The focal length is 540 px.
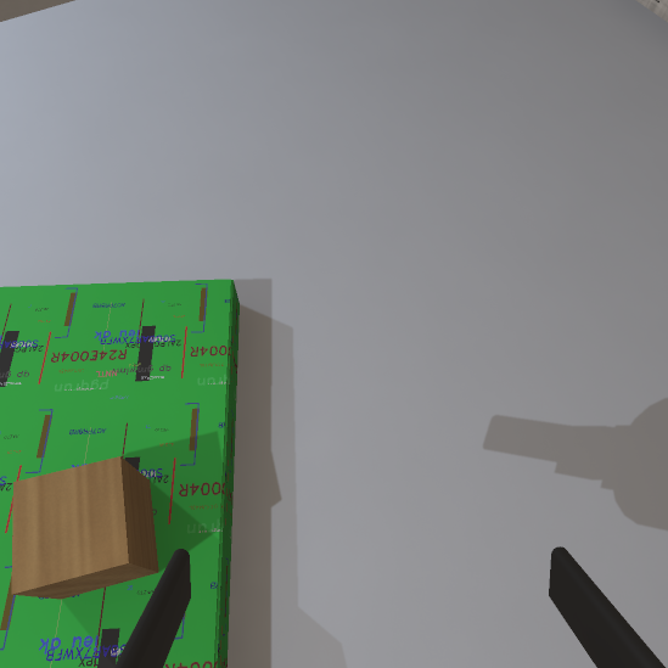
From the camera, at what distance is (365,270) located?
30.5cm

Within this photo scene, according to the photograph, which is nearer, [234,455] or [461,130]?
[234,455]

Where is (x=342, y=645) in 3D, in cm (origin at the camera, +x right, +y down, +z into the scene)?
(0.3, 12.6, 21.7)

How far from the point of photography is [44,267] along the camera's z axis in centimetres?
30.2

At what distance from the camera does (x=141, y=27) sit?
16.05 inches

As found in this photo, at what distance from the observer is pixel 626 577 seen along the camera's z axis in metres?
0.231

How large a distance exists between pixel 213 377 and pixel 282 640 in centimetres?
11.3

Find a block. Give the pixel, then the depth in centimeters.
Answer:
(82,529), 17.9 centimeters

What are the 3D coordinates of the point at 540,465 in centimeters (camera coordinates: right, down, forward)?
(9.8, 6.2, 25.3)

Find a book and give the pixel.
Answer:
(139, 408)

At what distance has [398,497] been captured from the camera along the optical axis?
24.5cm

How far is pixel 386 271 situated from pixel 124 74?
0.244 metres

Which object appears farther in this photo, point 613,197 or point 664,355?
point 613,197

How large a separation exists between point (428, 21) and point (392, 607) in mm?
409

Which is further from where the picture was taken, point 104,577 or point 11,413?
point 11,413

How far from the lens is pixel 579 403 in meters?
0.269

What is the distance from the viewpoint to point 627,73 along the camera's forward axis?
39.1cm

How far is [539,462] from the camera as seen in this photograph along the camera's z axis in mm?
254

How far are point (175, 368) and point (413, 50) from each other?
0.994 ft
